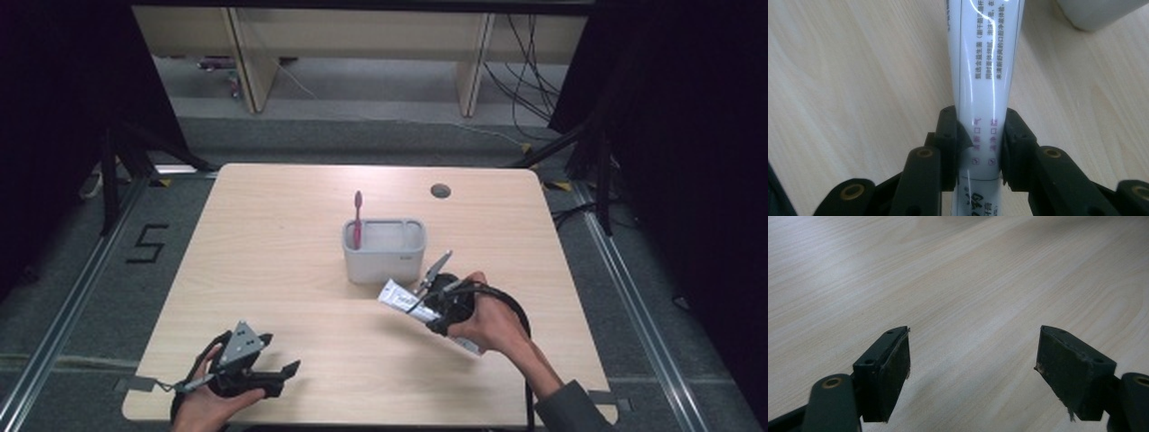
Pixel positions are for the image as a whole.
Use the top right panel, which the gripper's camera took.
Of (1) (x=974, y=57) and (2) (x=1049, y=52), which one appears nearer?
(1) (x=974, y=57)

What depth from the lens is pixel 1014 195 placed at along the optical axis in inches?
6.37

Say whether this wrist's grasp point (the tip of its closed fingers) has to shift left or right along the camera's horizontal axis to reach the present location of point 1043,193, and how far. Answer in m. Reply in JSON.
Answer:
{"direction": "right", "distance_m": 0.019}

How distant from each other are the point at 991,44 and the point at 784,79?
173 millimetres

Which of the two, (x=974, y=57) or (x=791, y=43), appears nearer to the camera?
(x=974, y=57)

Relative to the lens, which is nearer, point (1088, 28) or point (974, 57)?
point (974, 57)

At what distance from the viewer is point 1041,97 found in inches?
6.48

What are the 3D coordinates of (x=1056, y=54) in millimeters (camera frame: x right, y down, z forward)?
(84, -45, 166)

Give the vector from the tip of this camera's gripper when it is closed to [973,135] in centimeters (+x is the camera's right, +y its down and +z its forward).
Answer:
(-0.2, 0.5, -2.8)

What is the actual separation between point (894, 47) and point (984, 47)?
0.357 ft

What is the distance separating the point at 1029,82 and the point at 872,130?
5.36 inches

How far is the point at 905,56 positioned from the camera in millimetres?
161

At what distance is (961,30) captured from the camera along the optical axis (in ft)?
0.246

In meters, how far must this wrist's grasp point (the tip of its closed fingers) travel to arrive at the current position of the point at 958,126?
0.028

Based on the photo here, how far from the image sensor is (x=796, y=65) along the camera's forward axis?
0.157m

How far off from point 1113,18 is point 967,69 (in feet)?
0.464

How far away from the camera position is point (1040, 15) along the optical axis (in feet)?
0.543

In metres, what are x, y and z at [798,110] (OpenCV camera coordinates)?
(-0.128, 0.002, 0.156)

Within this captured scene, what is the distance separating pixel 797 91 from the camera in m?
0.157

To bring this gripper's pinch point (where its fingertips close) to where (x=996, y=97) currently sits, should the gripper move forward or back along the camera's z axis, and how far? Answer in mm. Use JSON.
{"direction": "back", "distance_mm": 32}

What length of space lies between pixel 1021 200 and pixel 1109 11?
157 millimetres

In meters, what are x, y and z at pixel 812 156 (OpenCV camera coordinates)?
(-0.117, 0.040, 0.156)

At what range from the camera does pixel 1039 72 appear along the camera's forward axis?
0.165 m

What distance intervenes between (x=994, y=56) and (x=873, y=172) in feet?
0.448

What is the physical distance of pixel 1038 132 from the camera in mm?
164
